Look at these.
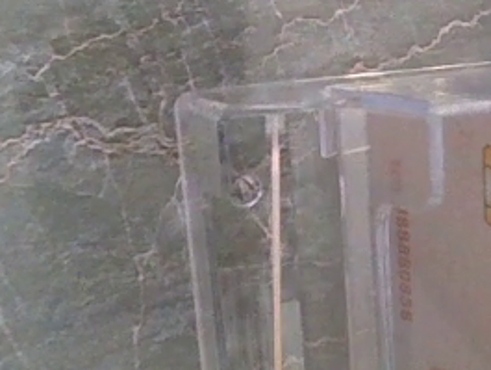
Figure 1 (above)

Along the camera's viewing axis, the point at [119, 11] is 13.2 centimetres out.
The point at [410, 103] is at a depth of 12.4 centimetres.
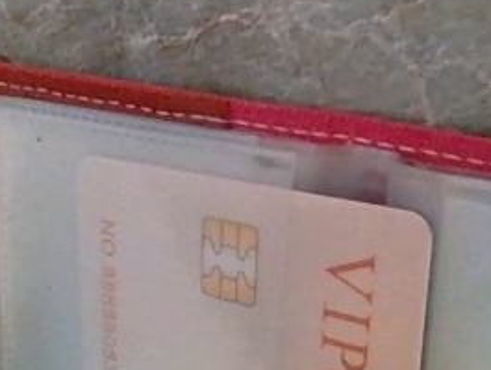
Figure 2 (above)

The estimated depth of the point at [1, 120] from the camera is 12.4 centimetres.
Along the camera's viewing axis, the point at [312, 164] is 9.7 centimetres out.
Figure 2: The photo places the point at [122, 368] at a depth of 12.1 centimetres.
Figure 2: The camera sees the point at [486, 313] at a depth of 8.9 centimetres.
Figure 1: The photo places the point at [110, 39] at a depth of 13.3 centimetres.
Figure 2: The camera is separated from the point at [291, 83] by 9.9 centimetres.
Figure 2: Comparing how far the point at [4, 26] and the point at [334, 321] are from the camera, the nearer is the point at [334, 321].
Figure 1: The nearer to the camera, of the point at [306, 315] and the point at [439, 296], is the point at [439, 296].
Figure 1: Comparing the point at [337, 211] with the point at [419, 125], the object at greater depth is the point at [337, 211].
